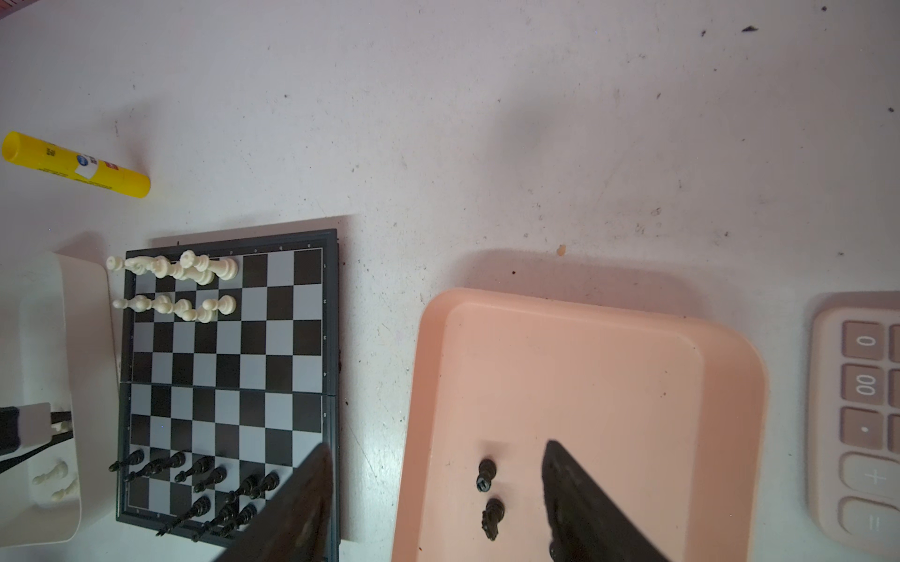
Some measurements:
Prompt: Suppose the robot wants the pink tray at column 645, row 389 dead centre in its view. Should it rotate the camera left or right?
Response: Right

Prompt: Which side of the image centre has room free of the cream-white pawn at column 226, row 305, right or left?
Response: Right

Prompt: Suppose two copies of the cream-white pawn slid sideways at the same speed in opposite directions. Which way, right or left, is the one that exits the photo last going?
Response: Right

